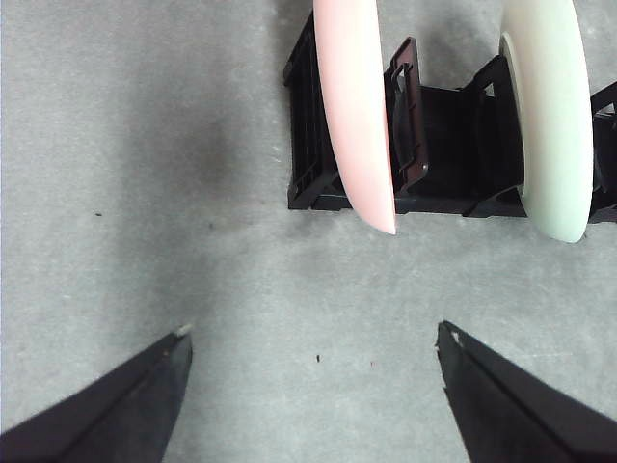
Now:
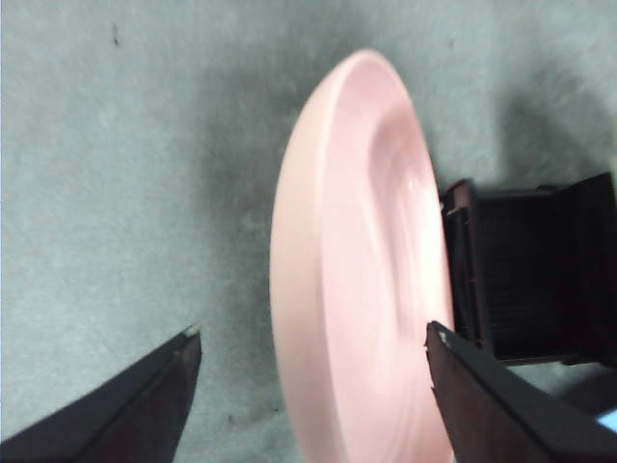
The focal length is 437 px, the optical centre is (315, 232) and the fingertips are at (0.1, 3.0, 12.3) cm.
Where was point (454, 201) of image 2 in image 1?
[399, 65]
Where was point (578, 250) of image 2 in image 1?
[477, 128]
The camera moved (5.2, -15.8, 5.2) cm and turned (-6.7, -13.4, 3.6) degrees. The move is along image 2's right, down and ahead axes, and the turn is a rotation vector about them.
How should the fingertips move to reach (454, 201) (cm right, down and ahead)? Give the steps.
Match in image 1: (399, 65)
Lens distortion: small
With the camera's turn undone = (399, 65) rotated by (6.7, 13.4, -3.6) degrees = (506, -22)
Disparity in y = -22 - 201 = -223 px
Pixels from centre = -22 - 232 = -254 px
Depth = (focal length * move down - pixels from centre * move ahead) / disparity = (437 * (-15.8) - (-254) * 5.2) / (-223) = (-6904.6 - (-1320.8)) / (-223) = -5583.8 / (-223) = 25.0 cm
Right of the camera = (x - centre x) * depth / focal length = (454 - 315) * 25.0 / 437 = 8.0 cm
Down from the camera = (y - centre y) * depth / focal length = (201 - 232) * 25.0 / 437 = -1.8 cm
From the fingertips = (right, down, depth) - fingertips = (8.0, -1.8, 25.0) - (0.1, 3.0, 12.3) = (7.9, -4.8, 12.7) cm
Between the fingers? no
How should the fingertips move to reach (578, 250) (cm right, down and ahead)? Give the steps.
Match in image 1: (477, 128)
Lens distortion: small
With the camera's turn undone = (477, 128) rotated by (6.7, 13.4, -3.6) degrees = (607, 39)
Disparity in y = 39 - 250 = -211 px
Pixels from centre = 39 - 232 = -193 px
Depth = (focal length * move down - pixels from centre * move ahead) / disparity = (437 * (-15.8) - (-193) * 5.2) / (-211) = (-6904.6 - (-1003.6)) / (-211) = -5901 / (-211) = 28.0 cm
Right of the camera ~ 16.7 cm
Down from the camera ~ 1.2 cm
From the fingertips = (right, down, depth) - fingertips = (16.7, 1.2, 28.0) - (0.1, 3.0, 12.3) = (16.6, -1.8, 15.7) cm
Between the fingers? no
